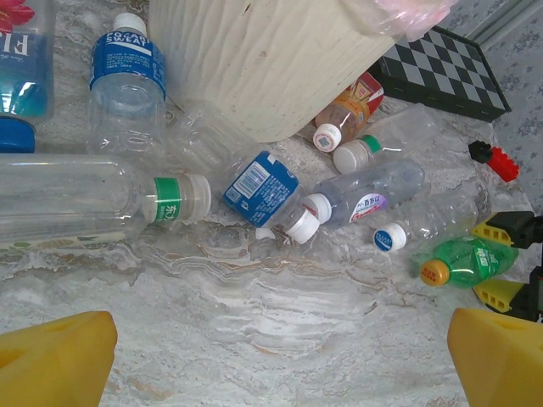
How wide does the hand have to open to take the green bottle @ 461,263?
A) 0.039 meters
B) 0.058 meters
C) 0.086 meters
B
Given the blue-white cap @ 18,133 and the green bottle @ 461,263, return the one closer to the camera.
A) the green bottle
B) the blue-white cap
B
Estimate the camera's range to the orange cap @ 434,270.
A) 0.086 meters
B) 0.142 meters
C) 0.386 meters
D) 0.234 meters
C
